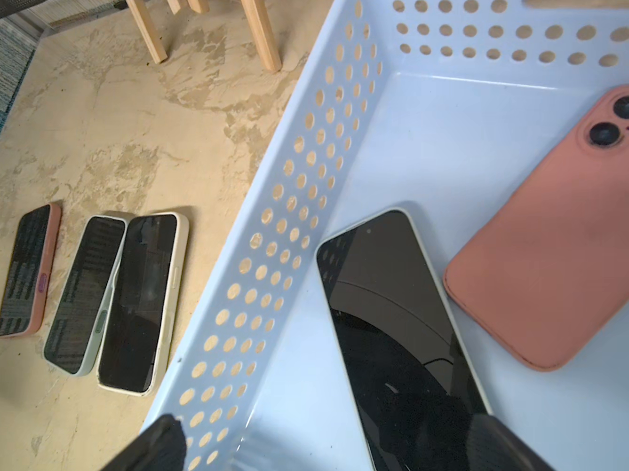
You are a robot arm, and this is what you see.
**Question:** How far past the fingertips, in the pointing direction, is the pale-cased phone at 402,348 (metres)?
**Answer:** 0.087 m

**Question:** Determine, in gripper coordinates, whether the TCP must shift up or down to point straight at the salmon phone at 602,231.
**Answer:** up

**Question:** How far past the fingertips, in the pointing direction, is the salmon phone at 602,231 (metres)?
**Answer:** 0.095 m

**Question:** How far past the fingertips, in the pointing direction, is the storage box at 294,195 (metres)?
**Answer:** 0.132 m

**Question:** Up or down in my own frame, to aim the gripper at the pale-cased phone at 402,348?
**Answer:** down

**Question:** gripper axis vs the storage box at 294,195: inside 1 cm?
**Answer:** no

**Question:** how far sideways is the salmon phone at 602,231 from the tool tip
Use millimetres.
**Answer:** 146 mm right

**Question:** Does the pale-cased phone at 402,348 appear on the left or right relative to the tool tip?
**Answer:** right

